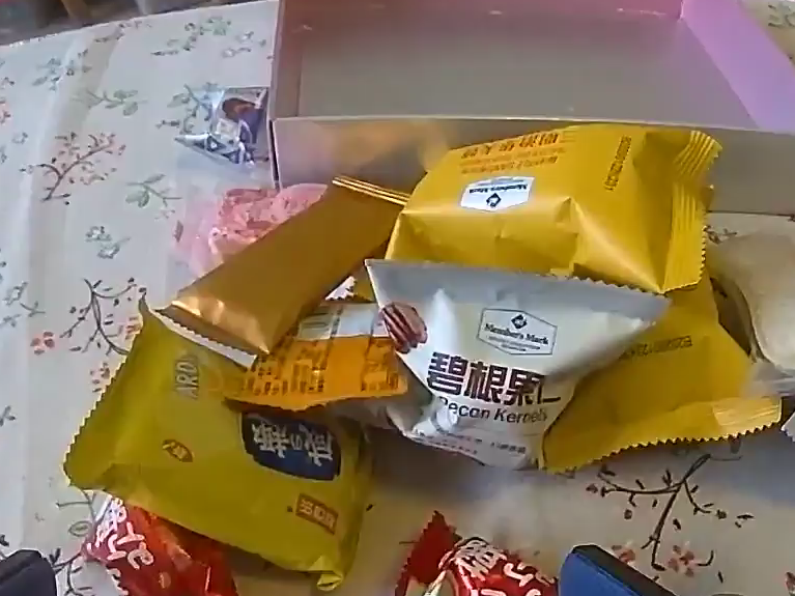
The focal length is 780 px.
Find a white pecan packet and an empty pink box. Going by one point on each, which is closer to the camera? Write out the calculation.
White pecan packet: pixel (501, 358), depth ~ 19.6 cm
Empty pink box: pixel (703, 0), depth ~ 38.1 cm
Comparison: 19.6 < 38.1
Answer: white pecan packet
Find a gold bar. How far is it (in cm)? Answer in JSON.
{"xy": [283, 280], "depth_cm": 24.5}
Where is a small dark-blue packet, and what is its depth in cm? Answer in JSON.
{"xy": [226, 124], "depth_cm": 34.2}
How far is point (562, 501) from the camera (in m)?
0.229
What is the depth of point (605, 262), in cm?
19.7
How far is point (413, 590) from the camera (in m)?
0.195
